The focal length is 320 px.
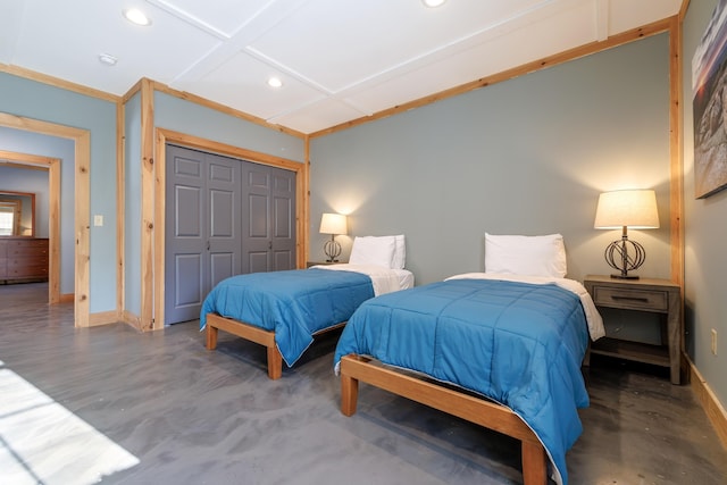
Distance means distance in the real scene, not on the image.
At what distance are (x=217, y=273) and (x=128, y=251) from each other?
946 millimetres

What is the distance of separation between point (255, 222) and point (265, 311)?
235cm

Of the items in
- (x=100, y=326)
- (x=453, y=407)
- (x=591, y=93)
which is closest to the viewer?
(x=453, y=407)

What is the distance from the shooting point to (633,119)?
256cm

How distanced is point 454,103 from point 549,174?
1.28 m

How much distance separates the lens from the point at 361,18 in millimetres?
2395

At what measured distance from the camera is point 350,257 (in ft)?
13.8

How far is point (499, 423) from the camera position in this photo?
1.26 m

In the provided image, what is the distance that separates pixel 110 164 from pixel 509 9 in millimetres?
4250

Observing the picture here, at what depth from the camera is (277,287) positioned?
2416 millimetres

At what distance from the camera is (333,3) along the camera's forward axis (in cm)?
224

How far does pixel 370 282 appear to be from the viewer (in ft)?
9.80

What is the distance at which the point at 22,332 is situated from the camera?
3.21 meters

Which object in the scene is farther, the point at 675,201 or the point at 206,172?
the point at 206,172

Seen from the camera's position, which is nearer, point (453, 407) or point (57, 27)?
point (453, 407)

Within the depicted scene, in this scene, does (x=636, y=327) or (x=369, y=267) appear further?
(x=369, y=267)

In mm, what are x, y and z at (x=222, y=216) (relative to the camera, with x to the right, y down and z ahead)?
(-1787, -330, 4016)

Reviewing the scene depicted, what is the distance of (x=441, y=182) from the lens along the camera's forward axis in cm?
359

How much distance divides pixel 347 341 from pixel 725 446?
1826mm

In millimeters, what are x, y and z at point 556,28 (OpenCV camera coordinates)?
(1523, -1689, 2514)

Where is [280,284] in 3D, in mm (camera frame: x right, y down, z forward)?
(-658, 331, 2506)

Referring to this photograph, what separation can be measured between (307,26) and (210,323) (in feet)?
8.40

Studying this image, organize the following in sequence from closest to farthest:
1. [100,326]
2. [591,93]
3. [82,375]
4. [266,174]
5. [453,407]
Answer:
[453,407] → [82,375] → [591,93] → [100,326] → [266,174]
